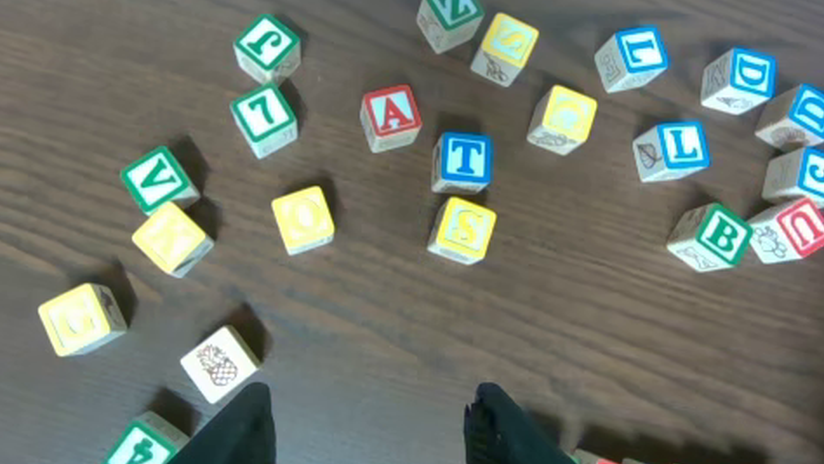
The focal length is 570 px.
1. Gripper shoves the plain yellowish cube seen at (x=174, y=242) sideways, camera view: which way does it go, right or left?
left
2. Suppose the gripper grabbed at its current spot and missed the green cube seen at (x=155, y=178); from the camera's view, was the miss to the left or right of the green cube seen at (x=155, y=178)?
right
